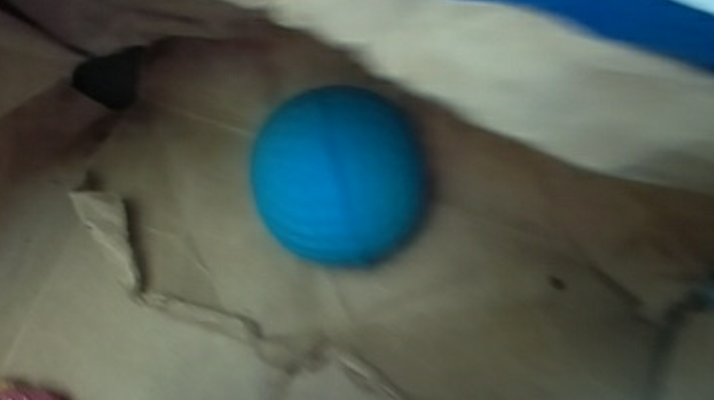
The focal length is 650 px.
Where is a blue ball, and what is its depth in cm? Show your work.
Position in the image: (336, 160)
Edge pixels: (338, 87), (338, 265)
Size in pixels = 265 - 87 = 178 px
True size ≈ 3.8 cm
Distance from the camera = focal length · true size / size in pixels = 650 · 3.8 / 178 = 13.9 cm
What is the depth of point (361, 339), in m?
0.157
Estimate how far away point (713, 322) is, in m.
0.142
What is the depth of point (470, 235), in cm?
16.5
